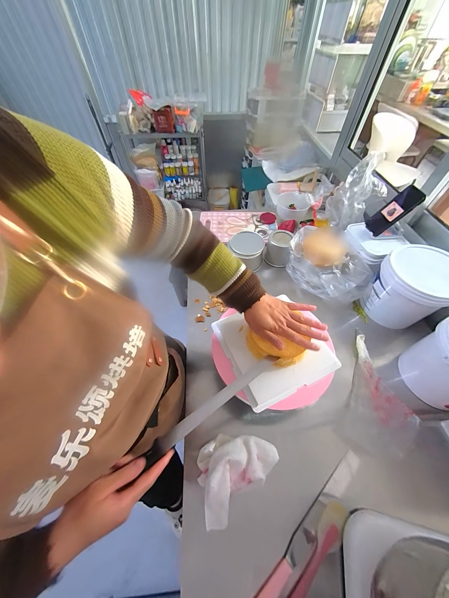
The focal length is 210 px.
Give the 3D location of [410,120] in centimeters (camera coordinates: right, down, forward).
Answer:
(164.4, -157.6, 187.5)

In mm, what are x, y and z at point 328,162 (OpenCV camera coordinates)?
(559, -735, 1140)

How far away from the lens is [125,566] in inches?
32.85

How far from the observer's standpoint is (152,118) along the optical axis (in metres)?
1.364

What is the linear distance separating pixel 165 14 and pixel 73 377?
2.604 m

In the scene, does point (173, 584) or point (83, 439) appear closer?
point (83, 439)

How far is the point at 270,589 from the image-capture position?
1.252ft

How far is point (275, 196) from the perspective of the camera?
1077 millimetres

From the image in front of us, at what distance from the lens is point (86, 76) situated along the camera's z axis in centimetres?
142.6

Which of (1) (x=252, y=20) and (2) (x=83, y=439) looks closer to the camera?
(2) (x=83, y=439)

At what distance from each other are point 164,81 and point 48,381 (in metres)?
2.699

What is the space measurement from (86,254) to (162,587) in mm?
1257

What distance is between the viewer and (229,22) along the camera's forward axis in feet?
5.444

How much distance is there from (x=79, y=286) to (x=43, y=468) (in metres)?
0.173

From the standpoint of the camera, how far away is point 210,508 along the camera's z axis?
42.3cm

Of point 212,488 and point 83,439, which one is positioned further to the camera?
point 212,488

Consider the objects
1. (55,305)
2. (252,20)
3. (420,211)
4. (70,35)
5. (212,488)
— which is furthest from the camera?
(252,20)

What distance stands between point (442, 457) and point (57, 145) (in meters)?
0.982

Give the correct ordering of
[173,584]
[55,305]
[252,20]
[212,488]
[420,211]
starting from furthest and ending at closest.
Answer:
[252,20], [173,584], [420,211], [212,488], [55,305]

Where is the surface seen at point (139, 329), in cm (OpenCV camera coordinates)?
(-11.7, 4.2, 29.0)

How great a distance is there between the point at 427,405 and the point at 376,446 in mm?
201

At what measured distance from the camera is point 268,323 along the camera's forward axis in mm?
430

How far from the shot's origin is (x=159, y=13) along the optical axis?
1.602m
